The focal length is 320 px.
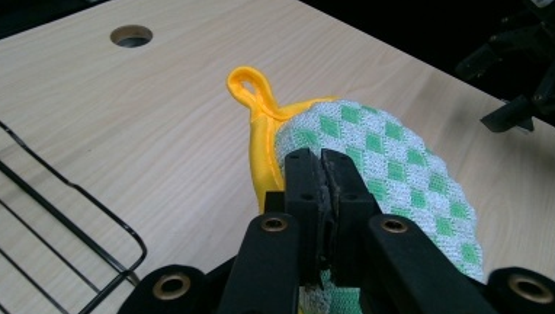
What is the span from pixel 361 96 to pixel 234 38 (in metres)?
0.186

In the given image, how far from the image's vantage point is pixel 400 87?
0.404 meters

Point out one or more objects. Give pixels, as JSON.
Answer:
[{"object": "checked cloth", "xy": [395, 150]}]

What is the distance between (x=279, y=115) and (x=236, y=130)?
0.176 metres

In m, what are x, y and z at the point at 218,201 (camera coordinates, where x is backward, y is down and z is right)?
(-0.276, 0.038, -0.051)

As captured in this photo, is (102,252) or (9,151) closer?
(102,252)

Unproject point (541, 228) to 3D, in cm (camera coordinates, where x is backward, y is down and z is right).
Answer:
(-29.7, 7.1, 26.0)

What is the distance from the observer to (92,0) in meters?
1.524

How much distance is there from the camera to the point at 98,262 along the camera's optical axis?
23.4cm

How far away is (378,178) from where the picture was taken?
0.445 feet

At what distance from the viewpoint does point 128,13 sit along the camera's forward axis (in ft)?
1.415

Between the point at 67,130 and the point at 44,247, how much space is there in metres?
0.118

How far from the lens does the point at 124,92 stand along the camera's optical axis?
0.342m

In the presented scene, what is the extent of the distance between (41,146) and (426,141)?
0.385 meters

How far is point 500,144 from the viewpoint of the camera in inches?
14.33

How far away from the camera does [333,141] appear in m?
0.135

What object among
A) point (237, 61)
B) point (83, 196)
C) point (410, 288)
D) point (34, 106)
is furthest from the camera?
point (237, 61)

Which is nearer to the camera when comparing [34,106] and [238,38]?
[34,106]
